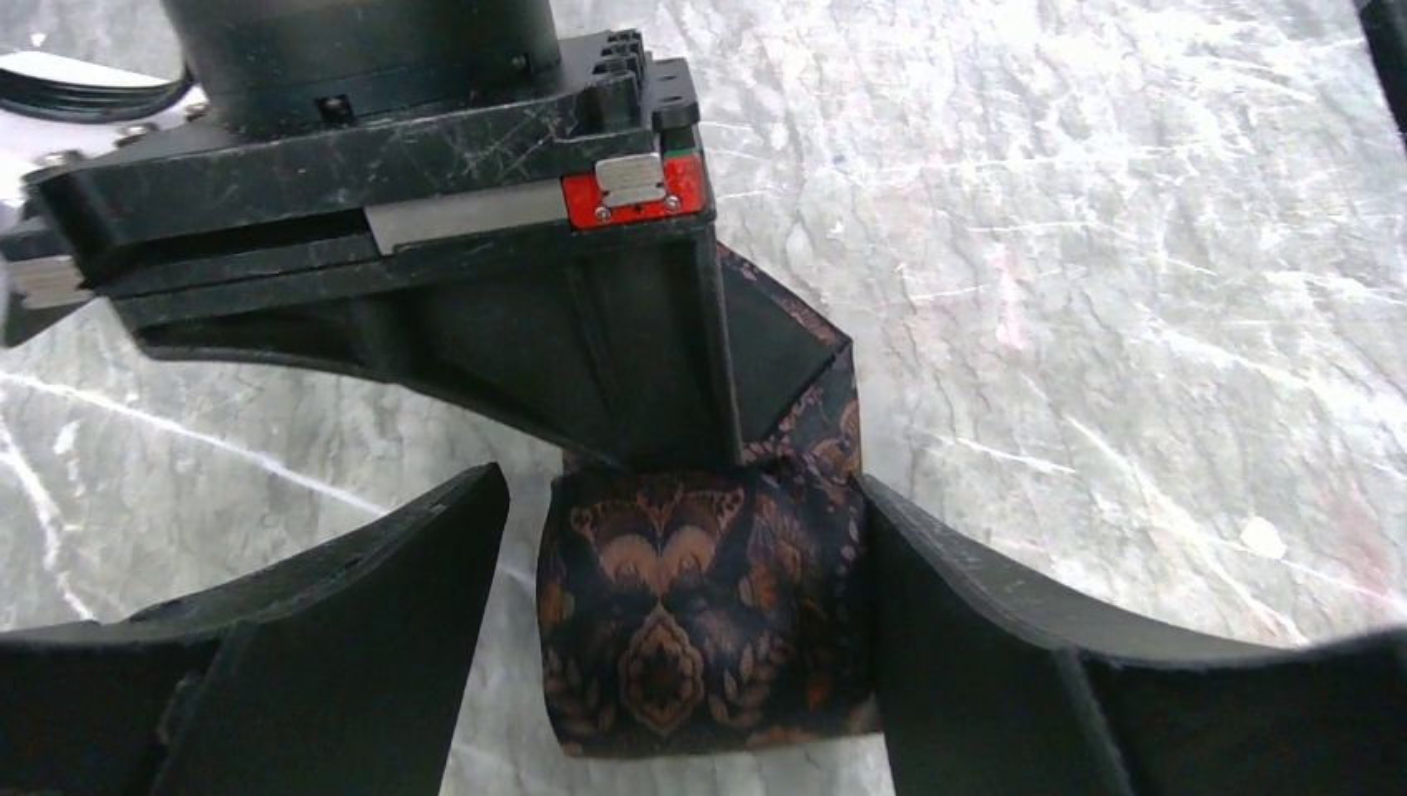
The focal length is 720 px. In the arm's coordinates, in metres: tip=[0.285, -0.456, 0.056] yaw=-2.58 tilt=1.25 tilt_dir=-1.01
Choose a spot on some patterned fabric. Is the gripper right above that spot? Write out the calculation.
Patterned fabric: pixel (701, 564)
Spot straight below the gripper: (681, 521)
Error right in the image ~ 0.006 m
Error up in the image ~ -0.018 m
Image right, in the arm's axes = (cos(yaw), sin(yaw)) = (cos(-2.58), sin(-2.58)) = (-0.846, -0.533)
Image up, in the arm's axes = (-sin(yaw), cos(yaw)) = (0.533, -0.846)
Move = error right * image right + error up * image up = 0.006 * (-0.846, -0.533) + (-0.018) * (0.533, -0.846) = (-0.015, 0.012) m
Target = tip + move = (0.285, -0.456) + (-0.015, 0.012) = (0.270, -0.444) m
Length of the move = sqrt((-0.015)**2 + 0.012**2) = 0.019 m
Lined up (within 0.02 m)? 0.019 < 0.02, so yes
